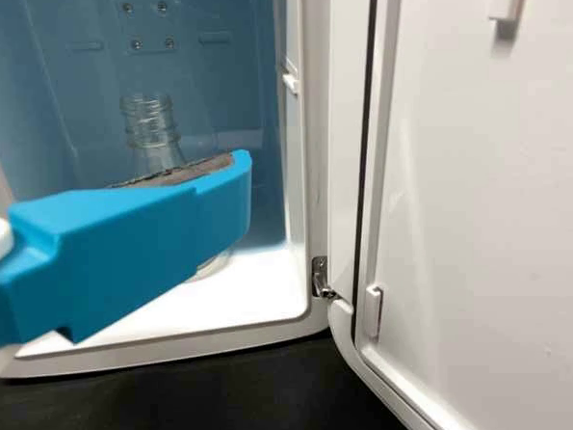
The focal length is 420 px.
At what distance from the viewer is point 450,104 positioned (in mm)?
165

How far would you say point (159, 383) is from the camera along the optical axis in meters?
0.294

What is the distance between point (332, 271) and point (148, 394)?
15.2 centimetres

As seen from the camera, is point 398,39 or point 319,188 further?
point 319,188

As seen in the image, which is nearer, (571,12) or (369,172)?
(571,12)

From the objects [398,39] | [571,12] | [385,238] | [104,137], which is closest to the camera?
[571,12]

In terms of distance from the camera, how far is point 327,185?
248 mm

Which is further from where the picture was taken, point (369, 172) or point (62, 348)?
point (62, 348)

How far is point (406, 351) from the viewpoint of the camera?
0.235m

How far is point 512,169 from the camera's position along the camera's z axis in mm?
151

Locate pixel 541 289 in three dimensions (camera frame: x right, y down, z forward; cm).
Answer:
(9.3, 2.7, 15.4)

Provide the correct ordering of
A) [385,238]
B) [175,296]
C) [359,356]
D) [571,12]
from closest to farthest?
[571,12] < [385,238] < [359,356] < [175,296]

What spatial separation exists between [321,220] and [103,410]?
191 mm

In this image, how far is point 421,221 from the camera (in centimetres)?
19.6

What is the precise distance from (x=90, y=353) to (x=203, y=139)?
226 mm

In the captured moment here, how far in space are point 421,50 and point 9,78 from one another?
12.19 inches

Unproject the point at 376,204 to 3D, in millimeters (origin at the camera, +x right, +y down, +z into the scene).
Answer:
(46, -5, 214)

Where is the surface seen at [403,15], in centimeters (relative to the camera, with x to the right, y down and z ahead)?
(4.7, -8.0, 17.1)

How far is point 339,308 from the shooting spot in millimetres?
273

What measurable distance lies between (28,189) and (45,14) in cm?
14.6

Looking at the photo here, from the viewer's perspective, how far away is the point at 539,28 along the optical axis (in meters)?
0.130

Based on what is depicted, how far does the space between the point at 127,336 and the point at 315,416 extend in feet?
0.464

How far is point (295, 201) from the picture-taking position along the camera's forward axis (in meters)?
0.297
